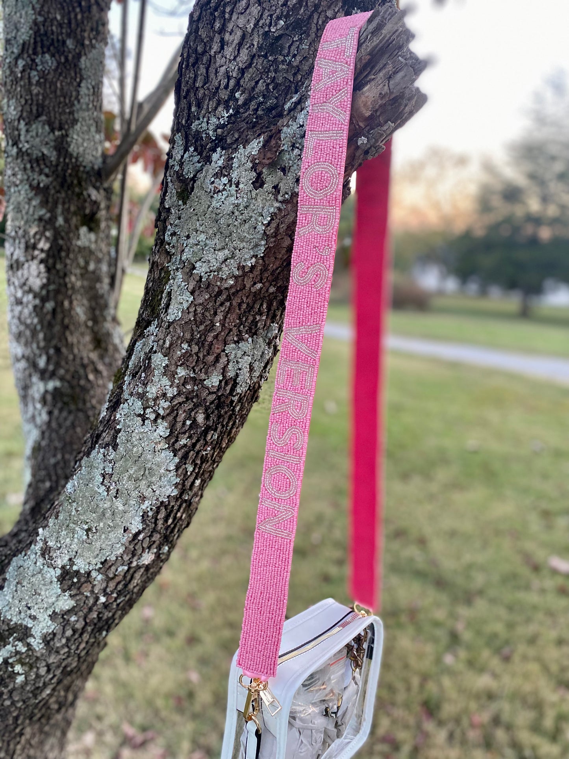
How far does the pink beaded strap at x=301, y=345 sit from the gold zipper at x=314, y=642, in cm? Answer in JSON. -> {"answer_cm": 28.7}
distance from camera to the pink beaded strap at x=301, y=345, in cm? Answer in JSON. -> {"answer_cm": 62.3}
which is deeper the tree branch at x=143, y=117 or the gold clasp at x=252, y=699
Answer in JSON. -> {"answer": "tree branch"}
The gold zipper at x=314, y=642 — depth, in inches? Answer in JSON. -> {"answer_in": 27.5}
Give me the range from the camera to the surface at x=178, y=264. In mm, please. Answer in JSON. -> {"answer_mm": 657}
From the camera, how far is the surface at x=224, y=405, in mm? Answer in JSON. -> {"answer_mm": 680}
